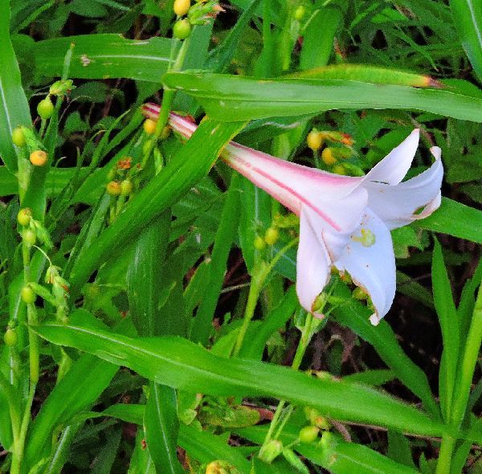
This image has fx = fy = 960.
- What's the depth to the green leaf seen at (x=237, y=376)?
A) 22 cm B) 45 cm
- B
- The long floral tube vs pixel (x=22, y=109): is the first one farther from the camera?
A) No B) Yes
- A
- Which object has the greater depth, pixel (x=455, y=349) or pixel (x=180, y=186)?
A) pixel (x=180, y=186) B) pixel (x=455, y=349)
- B
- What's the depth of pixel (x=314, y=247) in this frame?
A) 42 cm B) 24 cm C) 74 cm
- A
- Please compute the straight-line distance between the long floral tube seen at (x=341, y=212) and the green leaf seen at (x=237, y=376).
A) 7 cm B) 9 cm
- B
